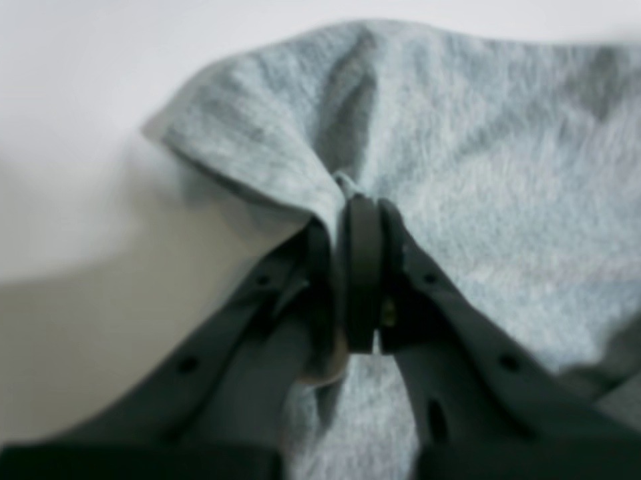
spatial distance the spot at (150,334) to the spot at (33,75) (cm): 7.9
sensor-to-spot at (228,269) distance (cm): 11.3
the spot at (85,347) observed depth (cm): 10.6
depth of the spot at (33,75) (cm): 10.7
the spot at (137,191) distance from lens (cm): 10.9
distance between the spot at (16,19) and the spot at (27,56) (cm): 1.1
